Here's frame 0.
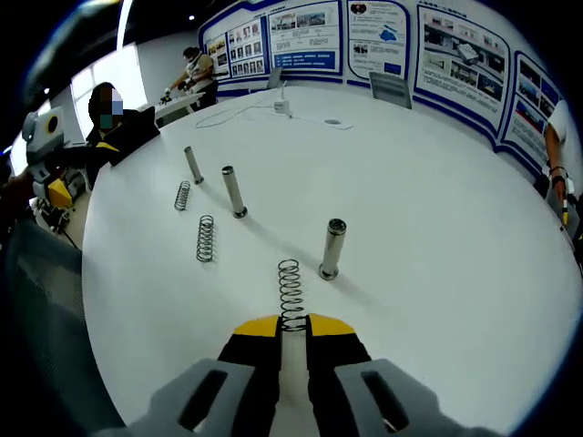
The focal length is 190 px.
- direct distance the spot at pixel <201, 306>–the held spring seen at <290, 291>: 7.7 centimetres
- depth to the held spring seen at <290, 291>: 14.7 centimetres
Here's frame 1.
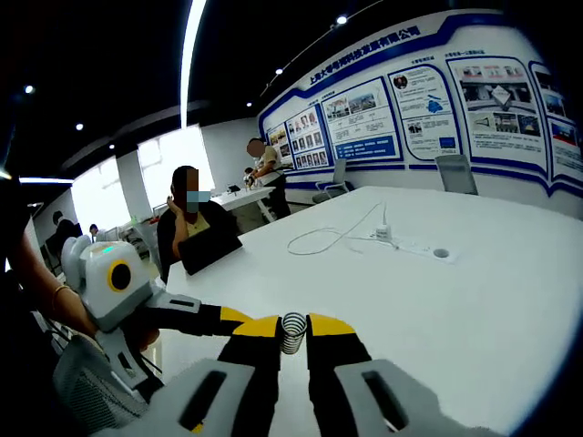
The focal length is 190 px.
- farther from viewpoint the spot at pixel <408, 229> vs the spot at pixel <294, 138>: The spot at pixel <294, 138>
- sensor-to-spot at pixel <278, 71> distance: 239.3 centimetres
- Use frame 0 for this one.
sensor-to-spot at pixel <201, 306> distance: 13.6 centimetres
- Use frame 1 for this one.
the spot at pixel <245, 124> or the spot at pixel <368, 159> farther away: The spot at pixel <245, 124>
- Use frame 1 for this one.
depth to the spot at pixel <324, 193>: 283.6 centimetres
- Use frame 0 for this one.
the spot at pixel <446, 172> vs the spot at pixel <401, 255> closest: The spot at pixel <401, 255>
